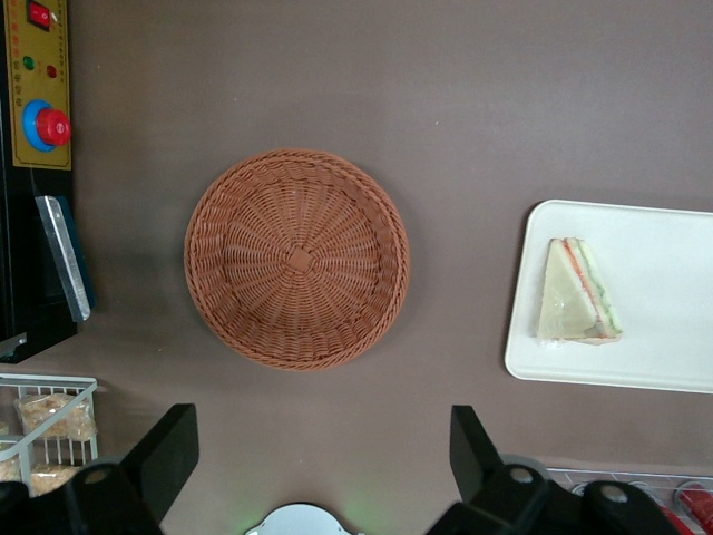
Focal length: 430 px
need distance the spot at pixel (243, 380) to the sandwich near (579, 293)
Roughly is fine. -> around 51 cm
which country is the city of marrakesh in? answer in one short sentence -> marrakesh is in morocco.
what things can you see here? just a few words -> wicker basket, sandwich, white tray, wire rack, black appliance, gripper
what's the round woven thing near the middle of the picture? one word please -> basket
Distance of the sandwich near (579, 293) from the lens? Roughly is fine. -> around 61 cm
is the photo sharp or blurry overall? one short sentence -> the photo is mostly sharp and clear.
